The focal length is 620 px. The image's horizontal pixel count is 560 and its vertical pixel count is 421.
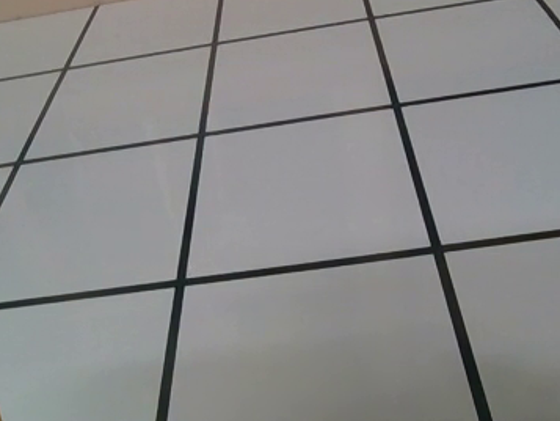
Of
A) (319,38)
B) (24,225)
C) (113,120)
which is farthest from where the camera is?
(319,38)

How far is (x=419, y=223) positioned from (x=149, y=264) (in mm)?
110

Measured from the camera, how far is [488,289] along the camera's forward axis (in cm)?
21.6

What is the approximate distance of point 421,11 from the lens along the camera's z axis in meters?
0.380

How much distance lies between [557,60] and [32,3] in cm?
38.1

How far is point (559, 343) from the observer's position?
0.643 ft

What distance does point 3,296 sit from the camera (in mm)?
256

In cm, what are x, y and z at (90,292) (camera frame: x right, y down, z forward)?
(-7.6, 3.3, 24.9)

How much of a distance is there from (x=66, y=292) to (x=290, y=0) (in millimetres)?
265

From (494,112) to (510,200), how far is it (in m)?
0.063

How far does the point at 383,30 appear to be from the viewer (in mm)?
369

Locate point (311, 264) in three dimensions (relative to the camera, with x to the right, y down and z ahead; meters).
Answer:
(0.012, 0.021, 0.240)

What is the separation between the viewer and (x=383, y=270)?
0.231 meters

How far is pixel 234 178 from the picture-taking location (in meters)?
0.288

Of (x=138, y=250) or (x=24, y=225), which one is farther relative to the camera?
(x=24, y=225)

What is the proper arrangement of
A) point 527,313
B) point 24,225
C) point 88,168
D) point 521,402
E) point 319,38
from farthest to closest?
point 319,38 > point 88,168 > point 24,225 > point 527,313 > point 521,402

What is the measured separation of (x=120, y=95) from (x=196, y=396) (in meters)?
0.217

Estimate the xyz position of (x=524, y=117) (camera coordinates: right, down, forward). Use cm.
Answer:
(11.4, -4.4, 28.5)

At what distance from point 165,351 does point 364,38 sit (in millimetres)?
229

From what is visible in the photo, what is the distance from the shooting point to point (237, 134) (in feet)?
1.031

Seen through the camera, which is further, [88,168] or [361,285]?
[88,168]

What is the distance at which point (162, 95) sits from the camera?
14.07 inches

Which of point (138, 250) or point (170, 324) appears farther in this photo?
point (138, 250)
